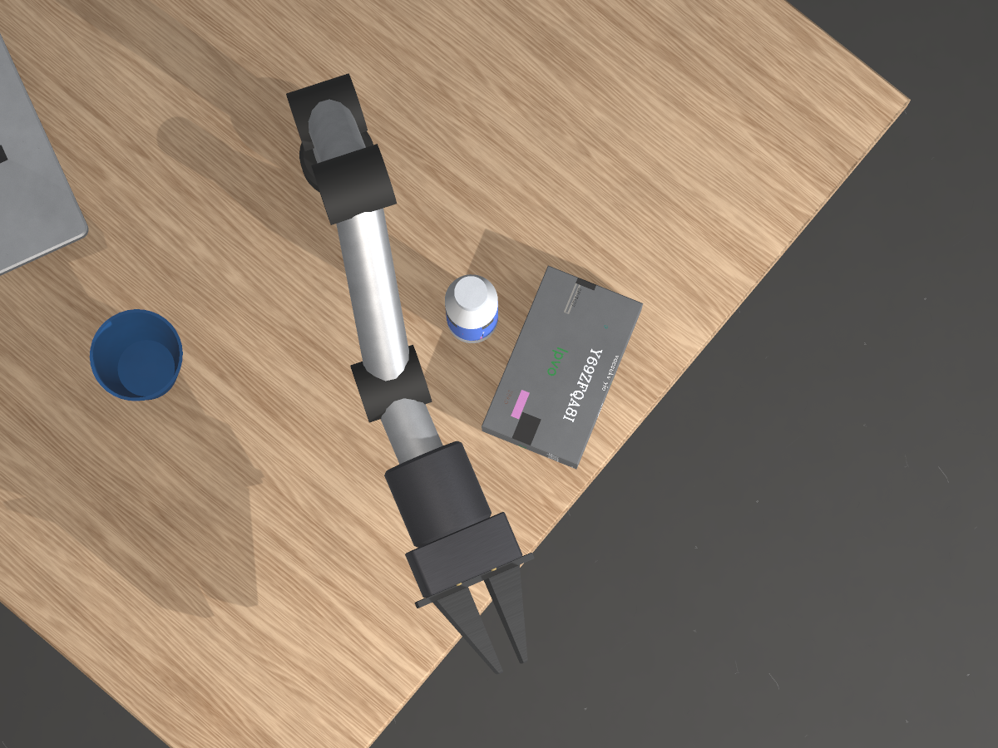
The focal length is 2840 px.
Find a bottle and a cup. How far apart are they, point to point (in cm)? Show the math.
Bottle: at (471, 308), depth ≈ 256.4 cm
Cup: at (136, 355), depth ≈ 268.3 cm
Gap across the image ≈ 32.1 cm
Depth gap = 268.3 − 256.4 = 11.9 cm
Straight-line distance = √(gap across the image² + depth gap²) = √(32.1² + 11.9²) = 34.2 cm
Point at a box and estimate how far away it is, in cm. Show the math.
Location: (561, 367)
Opposite edges: (528, 450), (595, 284)
Apparent size = √((595 − 528)² + (450 − 284)²) = 179 px
Real size ≈ 16.9 cm
Depth = focal length × real size / apparent size = 2840 × 16.9 / 179 = 268.1 cm
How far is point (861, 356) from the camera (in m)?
3.373
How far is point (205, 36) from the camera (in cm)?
273.8
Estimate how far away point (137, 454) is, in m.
2.672
